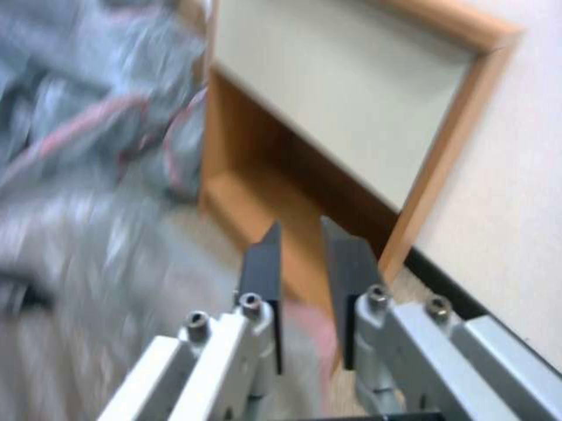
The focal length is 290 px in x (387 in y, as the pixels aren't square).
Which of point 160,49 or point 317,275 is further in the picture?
point 160,49

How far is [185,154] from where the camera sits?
0.609m

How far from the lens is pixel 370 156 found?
37.8 cm

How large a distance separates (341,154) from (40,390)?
0.486 meters

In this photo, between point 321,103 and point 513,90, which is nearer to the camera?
point 321,103

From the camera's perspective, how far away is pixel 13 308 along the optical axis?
1.392 ft

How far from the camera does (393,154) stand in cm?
35.5

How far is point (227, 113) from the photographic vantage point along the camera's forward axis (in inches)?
23.14

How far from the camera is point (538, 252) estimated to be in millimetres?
584

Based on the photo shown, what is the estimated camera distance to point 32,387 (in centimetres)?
38.5

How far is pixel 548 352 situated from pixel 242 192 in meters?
0.741

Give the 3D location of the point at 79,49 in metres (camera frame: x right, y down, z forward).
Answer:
(-0.466, -0.283, 0.651)

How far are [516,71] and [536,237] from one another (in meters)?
0.260

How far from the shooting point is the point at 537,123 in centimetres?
52.7

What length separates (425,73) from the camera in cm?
30.4

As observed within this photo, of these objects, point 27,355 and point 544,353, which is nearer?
point 27,355

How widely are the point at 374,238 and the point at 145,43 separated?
700mm

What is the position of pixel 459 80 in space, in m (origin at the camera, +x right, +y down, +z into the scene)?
(0.183, -0.101, 0.285)

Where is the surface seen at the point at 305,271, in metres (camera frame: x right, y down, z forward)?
(0.051, 0.088, 0.560)

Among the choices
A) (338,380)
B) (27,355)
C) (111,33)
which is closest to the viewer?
(27,355)

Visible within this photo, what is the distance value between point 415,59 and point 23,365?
59.1 centimetres

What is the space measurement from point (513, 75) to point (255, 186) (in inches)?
21.33

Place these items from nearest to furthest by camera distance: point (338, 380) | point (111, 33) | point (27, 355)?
point (27, 355) < point (338, 380) < point (111, 33)
